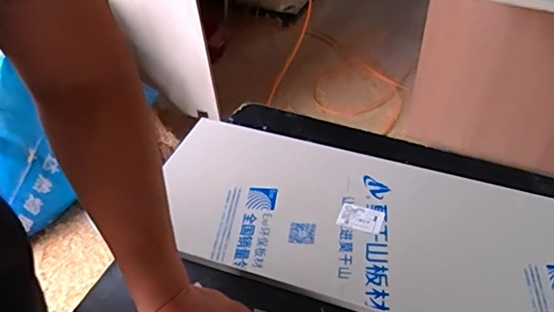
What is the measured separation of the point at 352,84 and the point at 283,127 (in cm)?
138.1

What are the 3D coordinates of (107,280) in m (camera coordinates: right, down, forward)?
(-0.214, 0.159, 0.625)

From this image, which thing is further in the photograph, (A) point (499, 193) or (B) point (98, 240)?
(B) point (98, 240)

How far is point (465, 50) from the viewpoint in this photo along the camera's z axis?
1419mm

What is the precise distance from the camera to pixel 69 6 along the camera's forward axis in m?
0.377

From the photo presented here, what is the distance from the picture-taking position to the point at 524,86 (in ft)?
4.583

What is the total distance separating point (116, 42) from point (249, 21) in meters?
2.006

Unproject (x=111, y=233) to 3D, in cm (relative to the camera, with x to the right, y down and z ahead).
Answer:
(-15.7, 7.6, 47.5)

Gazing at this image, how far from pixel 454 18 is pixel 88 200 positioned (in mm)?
1204

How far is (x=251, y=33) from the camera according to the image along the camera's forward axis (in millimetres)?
2331

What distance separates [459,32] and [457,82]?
19.6 centimetres

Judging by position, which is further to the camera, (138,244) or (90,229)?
(90,229)

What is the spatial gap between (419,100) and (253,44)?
942 millimetres

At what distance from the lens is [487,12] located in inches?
49.98

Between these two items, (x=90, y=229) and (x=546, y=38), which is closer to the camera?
(x=546, y=38)

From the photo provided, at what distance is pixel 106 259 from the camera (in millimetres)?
1496

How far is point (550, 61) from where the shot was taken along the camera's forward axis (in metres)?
1.279

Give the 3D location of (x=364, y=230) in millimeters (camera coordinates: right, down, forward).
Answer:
(117, 99, 626)

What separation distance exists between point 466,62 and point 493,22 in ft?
0.606

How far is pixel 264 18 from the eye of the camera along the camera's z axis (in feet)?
7.733

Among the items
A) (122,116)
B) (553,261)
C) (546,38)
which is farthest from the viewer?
(546,38)

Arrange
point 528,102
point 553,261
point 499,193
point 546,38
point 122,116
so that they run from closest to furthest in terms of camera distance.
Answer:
point 122,116, point 553,261, point 499,193, point 546,38, point 528,102

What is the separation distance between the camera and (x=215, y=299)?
0.515 metres
